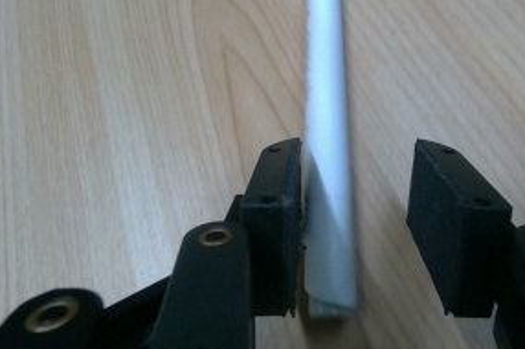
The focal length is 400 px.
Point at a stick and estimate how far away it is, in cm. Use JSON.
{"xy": [329, 166], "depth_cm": 11.5}
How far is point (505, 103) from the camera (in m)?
0.130
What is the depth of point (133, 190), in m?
0.119
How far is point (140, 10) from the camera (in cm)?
15.6
